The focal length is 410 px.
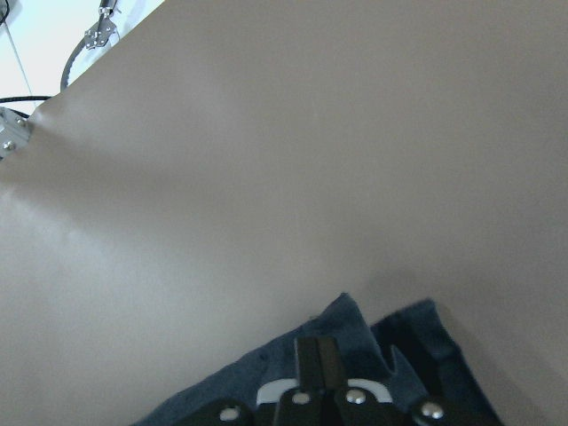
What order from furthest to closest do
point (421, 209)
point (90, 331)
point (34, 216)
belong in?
1. point (34, 216)
2. point (90, 331)
3. point (421, 209)

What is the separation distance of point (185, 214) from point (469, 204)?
0.193 metres

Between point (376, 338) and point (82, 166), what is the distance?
0.311 metres

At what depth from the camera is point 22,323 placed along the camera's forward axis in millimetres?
323

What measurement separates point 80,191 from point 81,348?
0.477ft

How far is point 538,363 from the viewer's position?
179 millimetres

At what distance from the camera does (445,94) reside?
25.9 cm

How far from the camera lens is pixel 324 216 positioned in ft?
0.837

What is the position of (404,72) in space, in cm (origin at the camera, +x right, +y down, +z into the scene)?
(8.1, -9.4, 27.8)

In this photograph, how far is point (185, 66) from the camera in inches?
14.89

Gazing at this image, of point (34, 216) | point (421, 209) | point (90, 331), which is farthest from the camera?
point (34, 216)

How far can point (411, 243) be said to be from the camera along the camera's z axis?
0.228 metres

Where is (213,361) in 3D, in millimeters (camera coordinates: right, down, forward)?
(-42, 87, 239)

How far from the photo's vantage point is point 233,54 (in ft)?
1.188

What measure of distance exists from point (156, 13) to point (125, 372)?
0.354 m

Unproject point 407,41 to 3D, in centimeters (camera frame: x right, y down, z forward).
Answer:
(8.6, -12.0, 28.8)

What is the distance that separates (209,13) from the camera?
401 mm

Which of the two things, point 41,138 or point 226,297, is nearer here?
point 226,297

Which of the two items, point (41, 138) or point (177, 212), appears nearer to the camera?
point (177, 212)

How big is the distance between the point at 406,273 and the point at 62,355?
9.61 inches

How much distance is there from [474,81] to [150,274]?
25.1 cm

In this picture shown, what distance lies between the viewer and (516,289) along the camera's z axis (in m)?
0.197
